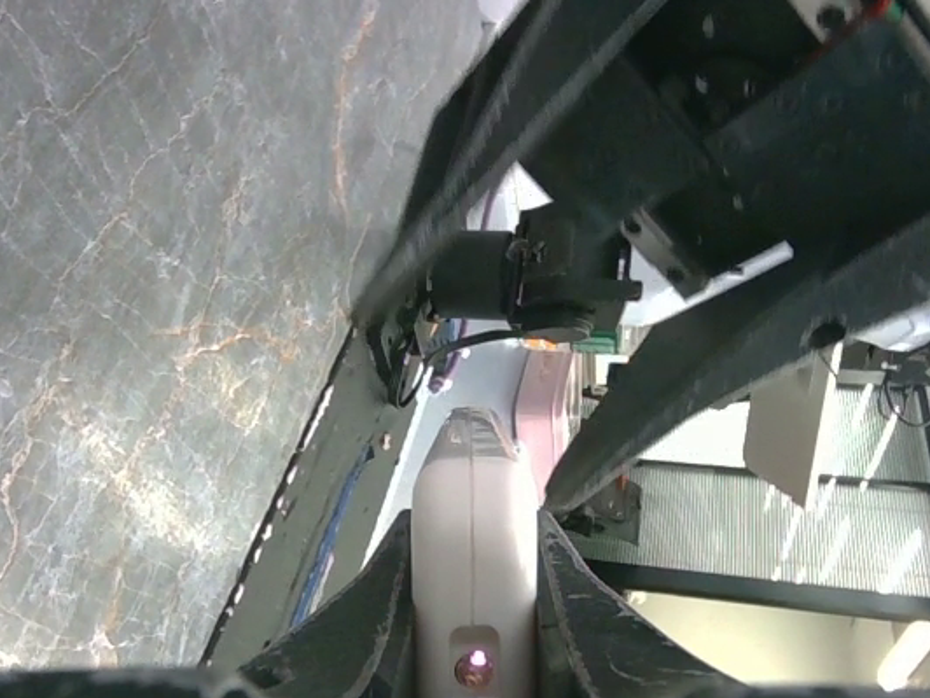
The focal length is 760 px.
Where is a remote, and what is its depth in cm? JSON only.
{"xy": [476, 613], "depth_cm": 9.5}
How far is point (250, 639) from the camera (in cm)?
35.5
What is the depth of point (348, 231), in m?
0.42
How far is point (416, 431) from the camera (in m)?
0.56
